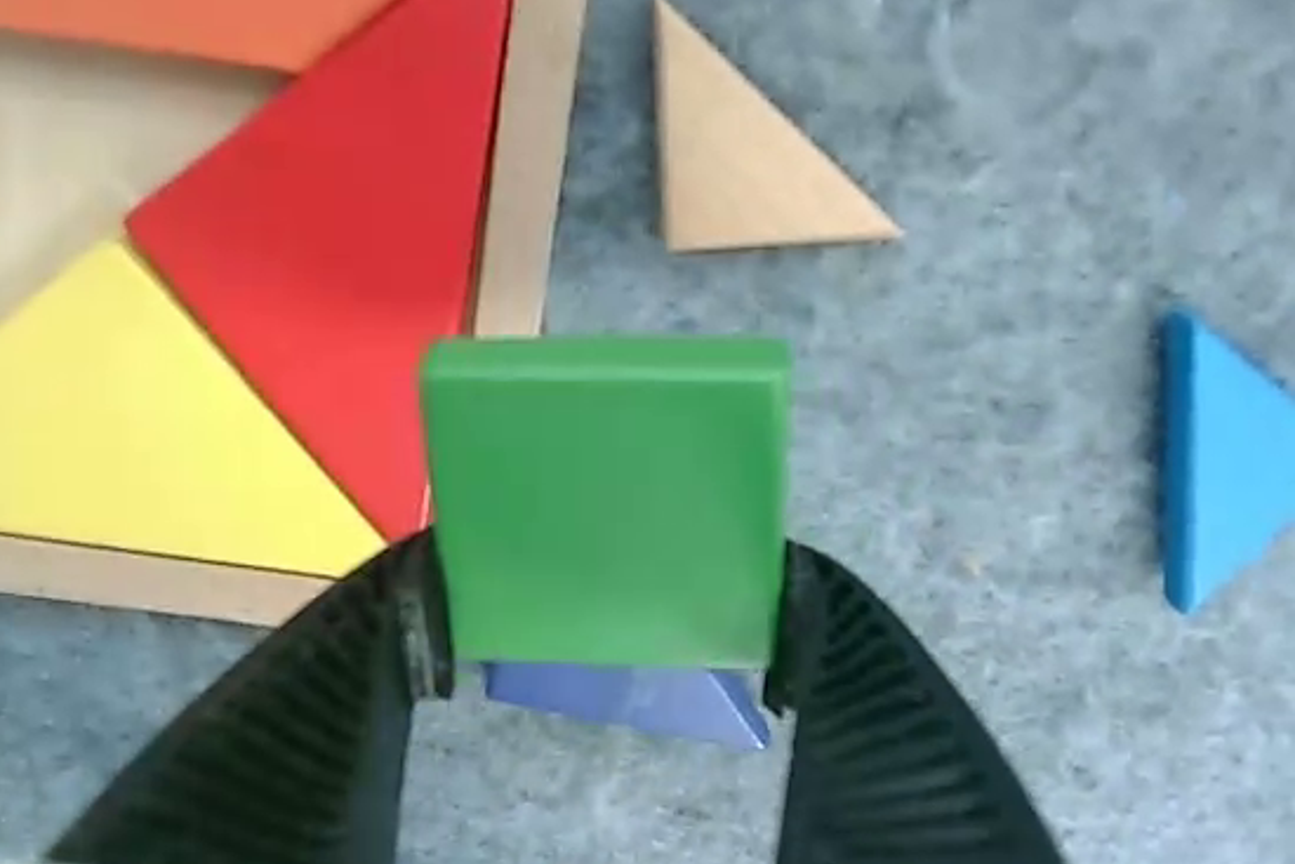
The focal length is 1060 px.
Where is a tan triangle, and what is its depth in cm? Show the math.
Location: (742, 161)
Endpoints: (663, 234), (780, 112)
Span in pixels = sqrt((780 - 663)^2 + (234 - 112)^2) = 169 px
Actual span ≈ 2.3 cm
Depth = focal length * actual span / span in pixels = 1060 * 2.3 / 169 = 14.4 cm
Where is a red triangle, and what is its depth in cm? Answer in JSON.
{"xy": [356, 257], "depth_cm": 15.0}
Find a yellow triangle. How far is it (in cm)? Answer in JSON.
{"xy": [74, 446], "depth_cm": 15.9}
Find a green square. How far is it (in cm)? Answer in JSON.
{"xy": [606, 479], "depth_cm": 10.4}
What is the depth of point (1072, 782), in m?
0.186
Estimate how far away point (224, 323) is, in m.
0.153
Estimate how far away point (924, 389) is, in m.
0.165
